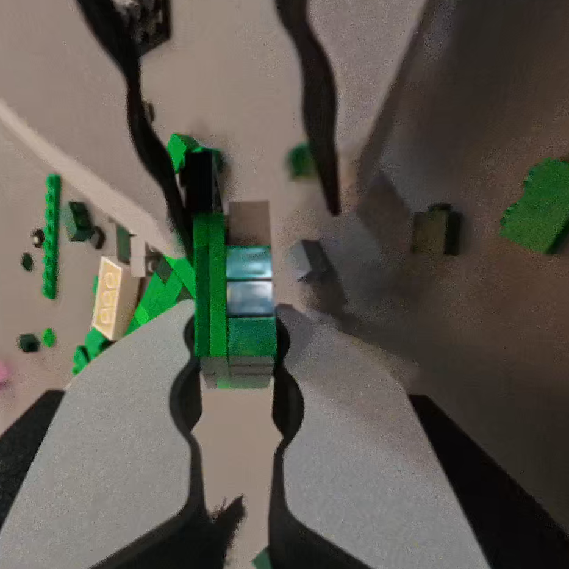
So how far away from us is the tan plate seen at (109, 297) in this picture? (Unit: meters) 0.202
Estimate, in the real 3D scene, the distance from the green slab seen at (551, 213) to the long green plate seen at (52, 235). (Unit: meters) 0.224
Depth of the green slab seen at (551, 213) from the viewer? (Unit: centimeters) 10.3
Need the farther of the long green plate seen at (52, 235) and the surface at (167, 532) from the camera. long green plate seen at (52, 235)
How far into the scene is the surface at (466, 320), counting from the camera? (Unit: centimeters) 12.0
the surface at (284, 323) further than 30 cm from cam no
